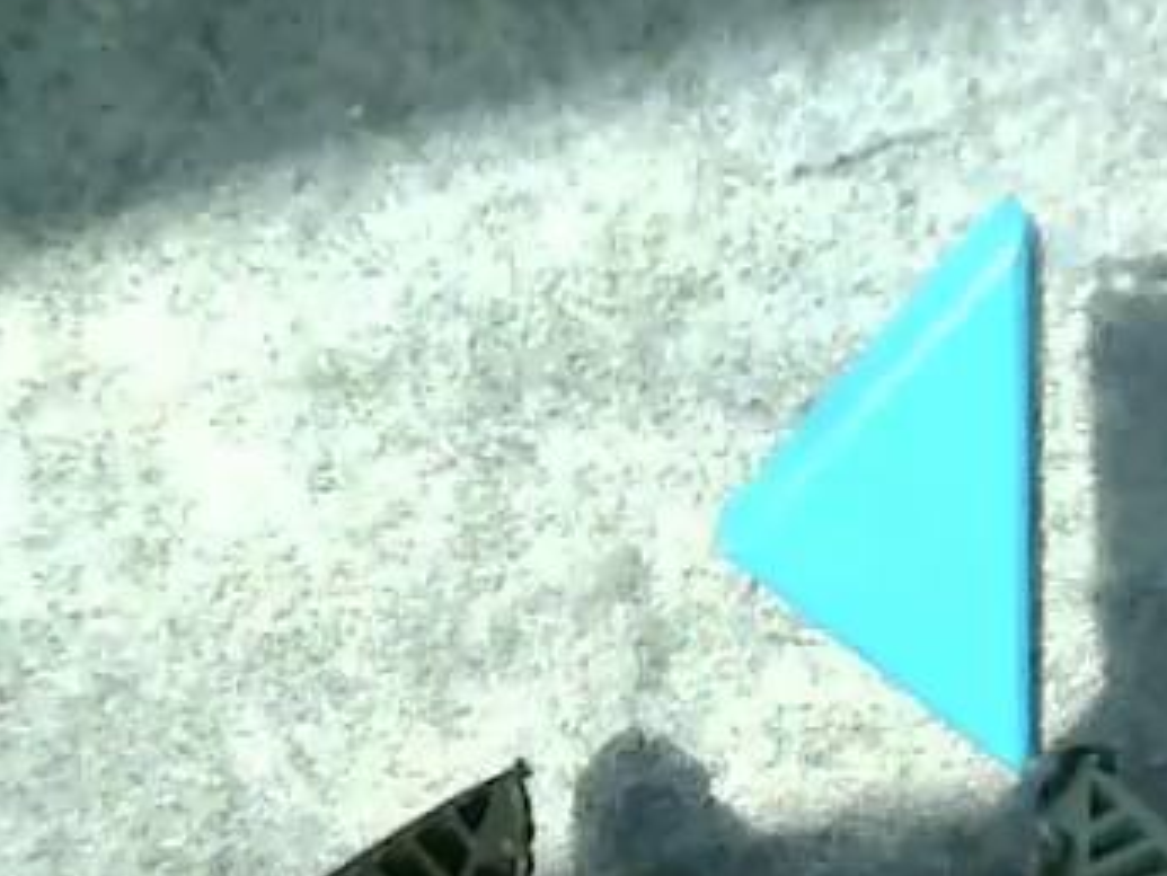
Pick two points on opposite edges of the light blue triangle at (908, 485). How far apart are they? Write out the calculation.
Real size ≈ 2.4 cm
Endpoints: (745, 485), (1040, 485)
Size in the image = 1040 − 745 = 295 px
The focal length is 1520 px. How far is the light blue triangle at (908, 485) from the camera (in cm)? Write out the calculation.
Depth = focal length × real size / size in the image = 1520 × 2.4 / 295 = 12.4 cm
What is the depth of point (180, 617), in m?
0.136
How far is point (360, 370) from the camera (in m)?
0.126
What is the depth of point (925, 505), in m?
0.124
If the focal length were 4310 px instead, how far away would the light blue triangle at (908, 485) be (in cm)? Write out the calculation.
Depth = focal length × real size / size in the image = 4310 × 2.4 / 295 = 35.1 cm
